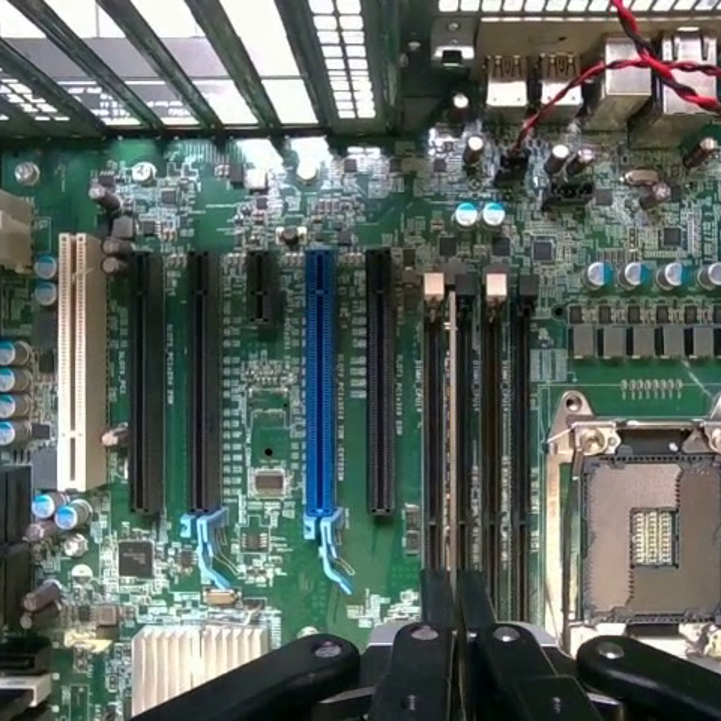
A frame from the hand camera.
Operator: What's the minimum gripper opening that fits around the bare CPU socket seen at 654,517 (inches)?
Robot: 1.9 inches
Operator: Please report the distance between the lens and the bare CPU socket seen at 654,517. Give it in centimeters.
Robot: 20.6 centimeters
